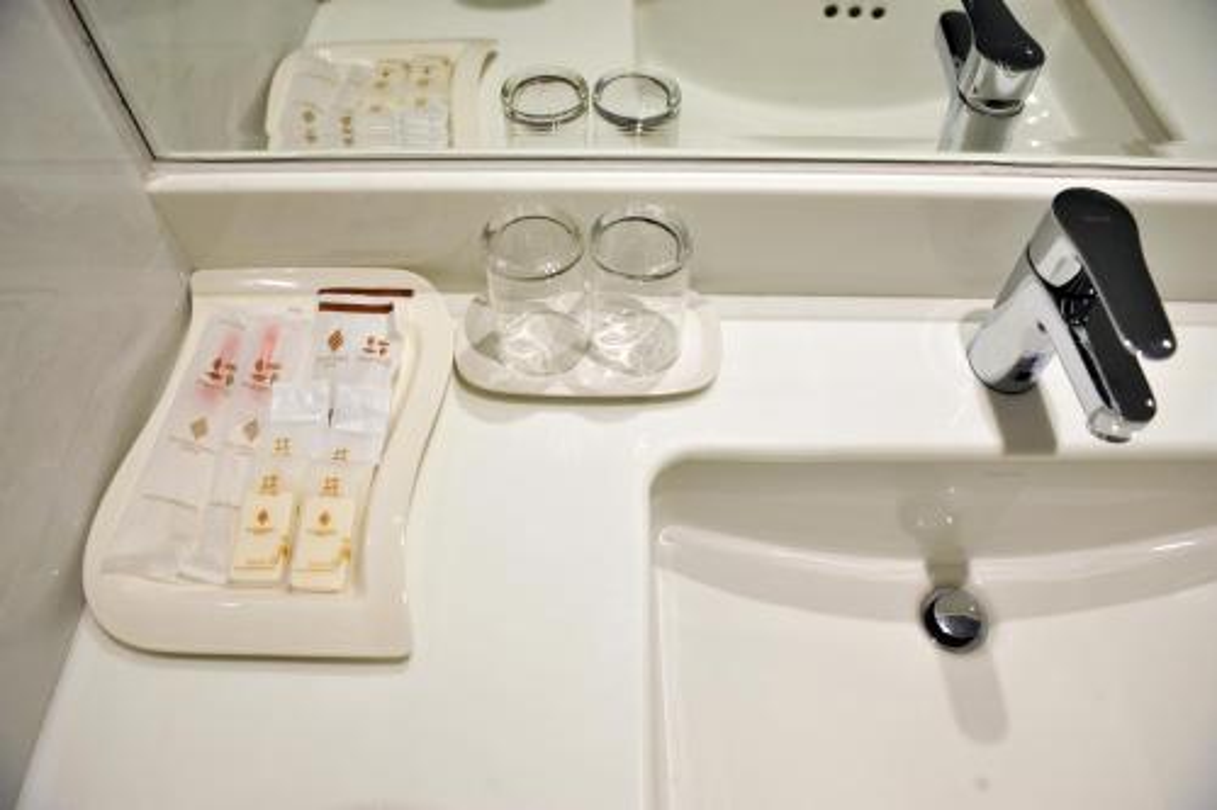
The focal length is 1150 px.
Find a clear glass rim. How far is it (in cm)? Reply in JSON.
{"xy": [539, 266], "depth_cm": 73.7}
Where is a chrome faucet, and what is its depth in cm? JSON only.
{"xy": [1079, 315], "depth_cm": 65.2}
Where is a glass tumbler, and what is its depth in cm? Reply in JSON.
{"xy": [536, 288], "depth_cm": 75.5}
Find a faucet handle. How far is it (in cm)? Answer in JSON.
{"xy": [1103, 268], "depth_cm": 61.8}
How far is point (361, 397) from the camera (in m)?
0.708
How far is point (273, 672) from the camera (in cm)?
63.0
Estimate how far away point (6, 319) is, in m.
0.586
